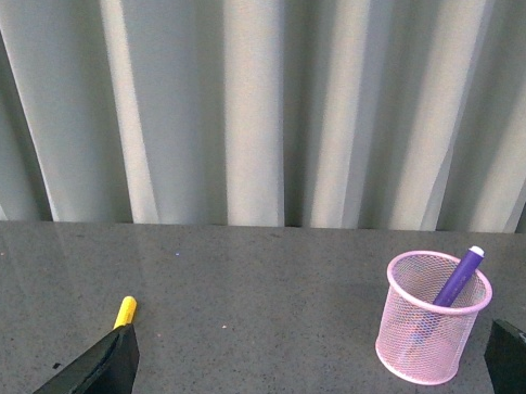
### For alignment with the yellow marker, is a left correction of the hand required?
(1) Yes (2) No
1

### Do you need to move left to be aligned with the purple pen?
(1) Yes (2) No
2

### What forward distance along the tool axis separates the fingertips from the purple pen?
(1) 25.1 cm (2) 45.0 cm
1

